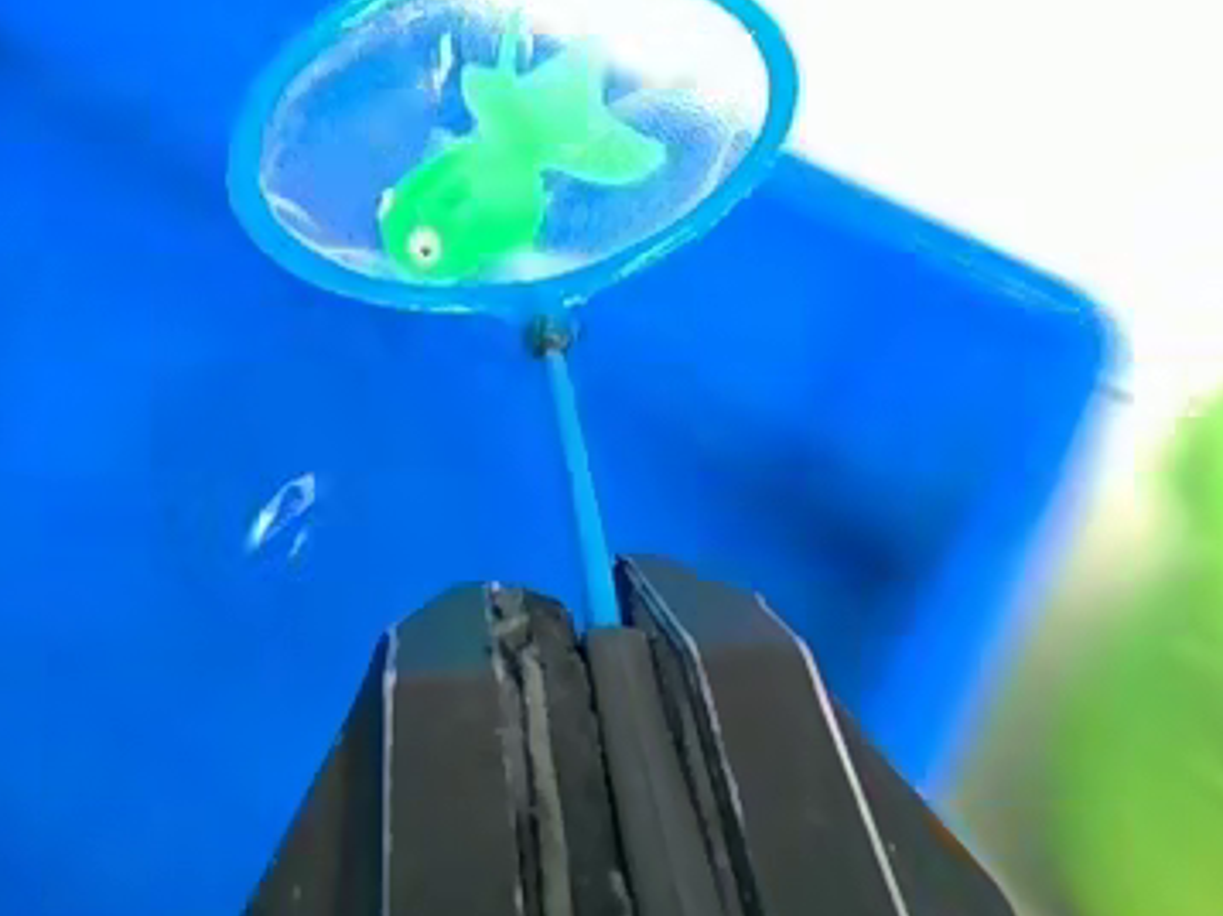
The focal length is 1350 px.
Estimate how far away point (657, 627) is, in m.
0.080
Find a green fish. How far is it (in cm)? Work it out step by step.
Position in the image: (466, 210)
Edge pixels: (386, 248), (603, 82)
Size in pixels = sqrt((603 - 386)^2 + (248 - 82)^2) = 273 px
Real size: about 3.6 cm
Distance = focal length * real size / size in pixels = 1350 * 3.6 / 273 = 17.8 cm
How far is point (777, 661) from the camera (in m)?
0.074
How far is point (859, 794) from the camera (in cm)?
6.5
